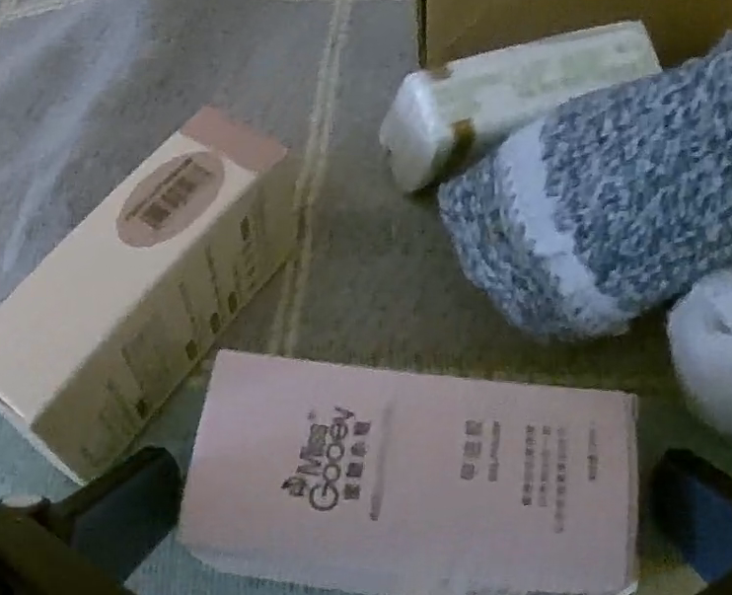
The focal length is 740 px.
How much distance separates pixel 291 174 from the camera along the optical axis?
0.158 metres

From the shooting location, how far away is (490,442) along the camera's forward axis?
12.2cm

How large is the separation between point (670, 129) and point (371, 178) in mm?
97

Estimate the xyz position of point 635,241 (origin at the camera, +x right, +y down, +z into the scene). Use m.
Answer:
(0.046, -0.009, 0.118)

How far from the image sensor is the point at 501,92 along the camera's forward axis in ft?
0.509

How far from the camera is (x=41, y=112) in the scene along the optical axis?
215mm

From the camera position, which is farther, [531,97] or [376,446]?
[531,97]

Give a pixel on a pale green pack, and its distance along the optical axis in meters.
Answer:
[525,93], 0.156 meters

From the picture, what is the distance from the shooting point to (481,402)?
4.97 inches

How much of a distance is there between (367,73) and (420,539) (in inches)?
5.99

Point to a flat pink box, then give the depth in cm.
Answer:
(416, 487), 11.9 cm

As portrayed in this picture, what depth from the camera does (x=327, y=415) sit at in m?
0.127

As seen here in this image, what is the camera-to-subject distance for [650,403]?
0.155 m

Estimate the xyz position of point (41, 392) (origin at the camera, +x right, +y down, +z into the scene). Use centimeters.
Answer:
(-5.8, 1.7, 12.1)

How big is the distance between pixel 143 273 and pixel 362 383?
0.046 metres

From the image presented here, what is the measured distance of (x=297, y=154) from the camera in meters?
0.202

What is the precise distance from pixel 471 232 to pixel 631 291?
3.4 centimetres

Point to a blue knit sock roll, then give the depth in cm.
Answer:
(633,201), 11.6 cm

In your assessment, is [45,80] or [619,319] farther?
[45,80]

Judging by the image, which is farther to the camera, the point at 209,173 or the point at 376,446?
the point at 209,173

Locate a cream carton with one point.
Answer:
[140,290]
